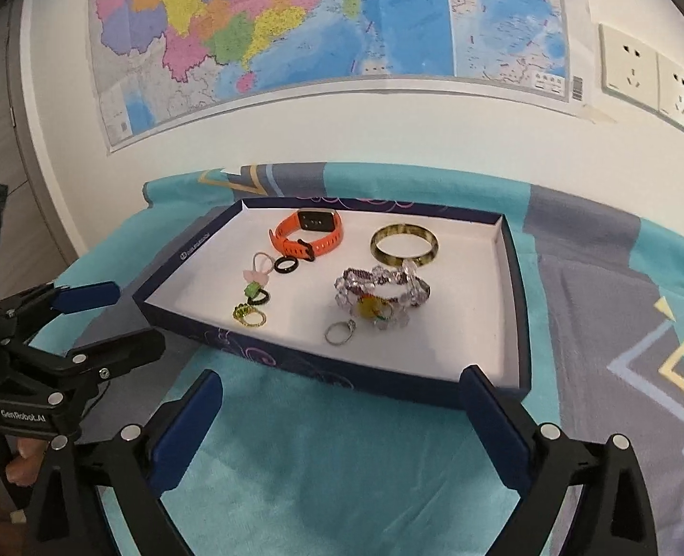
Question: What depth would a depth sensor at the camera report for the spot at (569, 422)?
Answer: The camera is 11.7 centimetres from the spot at (569, 422).

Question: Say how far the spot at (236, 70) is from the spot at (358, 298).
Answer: It comes to 36.9 centimetres.

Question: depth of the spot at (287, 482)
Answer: Close to 12.1 centimetres.

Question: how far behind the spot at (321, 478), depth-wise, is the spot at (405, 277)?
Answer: Looks like 10.3 centimetres.

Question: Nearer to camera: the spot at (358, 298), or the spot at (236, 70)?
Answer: The spot at (358, 298) is nearer the lens.

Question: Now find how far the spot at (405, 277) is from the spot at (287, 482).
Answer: approx 16.7 centimetres

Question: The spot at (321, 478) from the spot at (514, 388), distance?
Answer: They're about 10.6 centimetres apart.

